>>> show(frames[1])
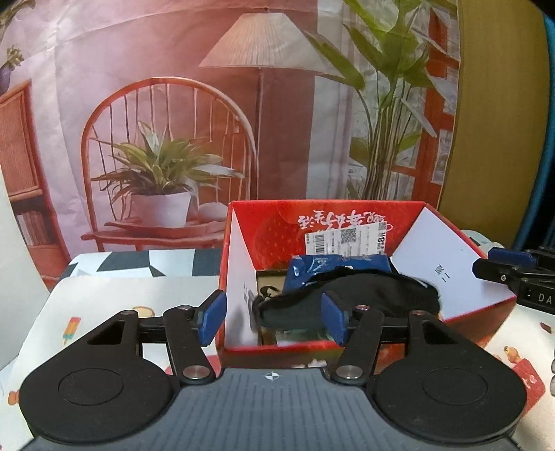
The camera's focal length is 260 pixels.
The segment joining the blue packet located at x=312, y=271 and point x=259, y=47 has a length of 0.401 m.
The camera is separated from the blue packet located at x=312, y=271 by 0.310 m.
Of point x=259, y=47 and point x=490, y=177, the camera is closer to point x=259, y=47.
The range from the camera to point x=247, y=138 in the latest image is 0.481 m.
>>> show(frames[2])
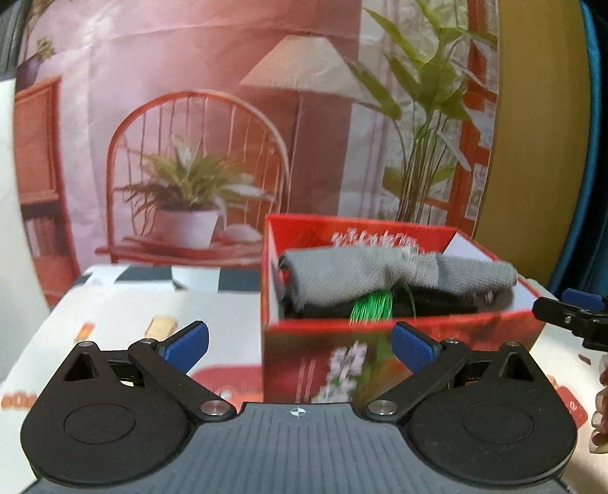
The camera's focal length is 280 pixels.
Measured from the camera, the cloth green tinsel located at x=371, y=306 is 0.247 m away.
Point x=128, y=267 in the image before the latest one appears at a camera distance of 0.397 m.
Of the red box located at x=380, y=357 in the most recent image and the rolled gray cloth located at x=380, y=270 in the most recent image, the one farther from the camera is the rolled gray cloth.
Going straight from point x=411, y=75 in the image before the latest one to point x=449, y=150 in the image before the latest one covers 0.221 m.
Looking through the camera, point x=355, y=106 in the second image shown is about 0.493 m away.
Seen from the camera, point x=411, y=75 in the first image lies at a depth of 0.428 m.
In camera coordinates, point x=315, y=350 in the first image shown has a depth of 0.144 m.
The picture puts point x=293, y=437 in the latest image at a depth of 0.050 m.
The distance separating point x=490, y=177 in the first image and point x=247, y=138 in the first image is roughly 0.621 m.
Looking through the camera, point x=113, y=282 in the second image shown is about 0.399 m away.
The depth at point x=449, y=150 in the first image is 0.524 m.
